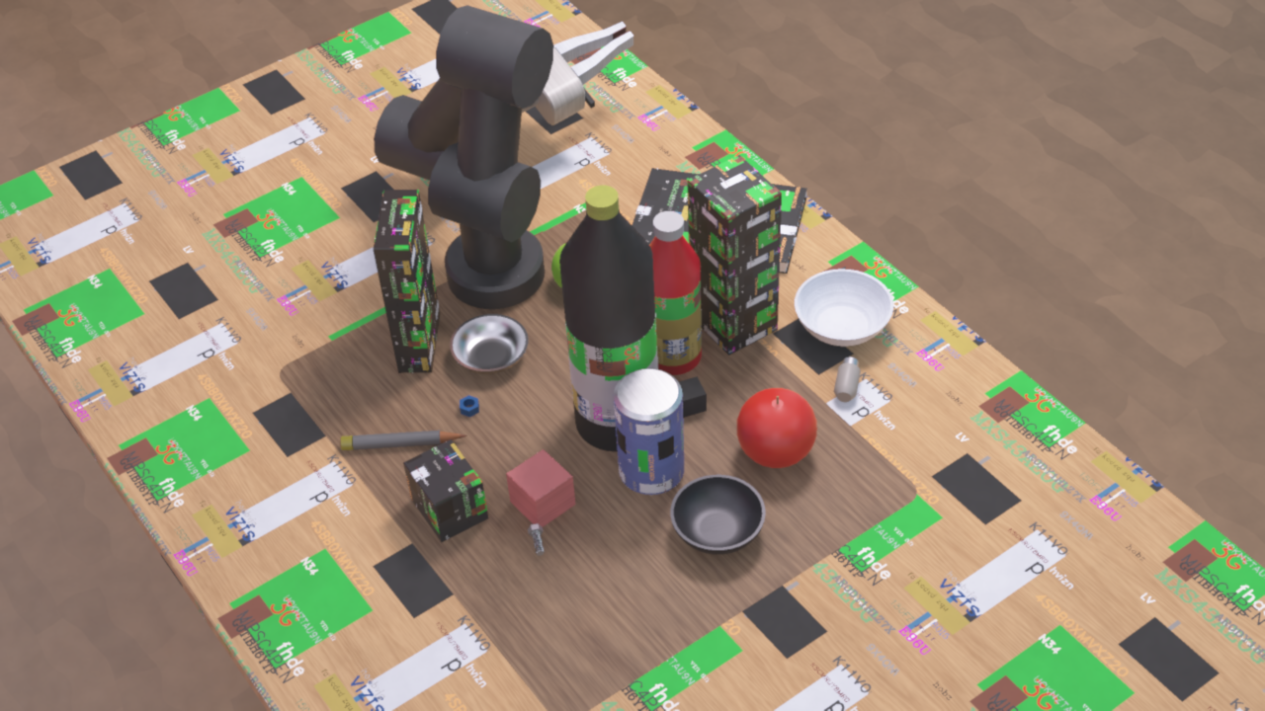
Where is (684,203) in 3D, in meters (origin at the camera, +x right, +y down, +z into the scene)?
(0.059, -0.174, 2.016)

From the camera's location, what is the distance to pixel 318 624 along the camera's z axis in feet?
5.466

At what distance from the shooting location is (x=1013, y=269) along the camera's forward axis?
2.923 meters

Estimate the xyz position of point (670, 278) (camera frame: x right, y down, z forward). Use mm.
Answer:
(38, -77, 1760)

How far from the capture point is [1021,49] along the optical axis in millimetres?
3315

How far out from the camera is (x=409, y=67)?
2.236 meters

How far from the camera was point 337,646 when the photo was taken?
164.9cm

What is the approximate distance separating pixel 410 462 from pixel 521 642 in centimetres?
21.2

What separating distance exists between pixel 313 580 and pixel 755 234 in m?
0.553

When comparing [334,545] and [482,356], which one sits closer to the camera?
[334,545]

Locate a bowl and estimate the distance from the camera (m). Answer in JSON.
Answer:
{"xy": [843, 306], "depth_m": 1.915}

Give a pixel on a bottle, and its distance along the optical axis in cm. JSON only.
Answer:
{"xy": [676, 296], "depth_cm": 177.5}

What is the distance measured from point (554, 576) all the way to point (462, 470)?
5.38 inches

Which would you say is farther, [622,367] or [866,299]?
[866,299]

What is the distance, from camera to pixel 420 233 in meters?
1.811

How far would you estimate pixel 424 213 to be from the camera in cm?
204.9

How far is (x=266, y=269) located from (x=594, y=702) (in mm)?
690

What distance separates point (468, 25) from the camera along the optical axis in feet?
5.810

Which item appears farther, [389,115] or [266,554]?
[389,115]
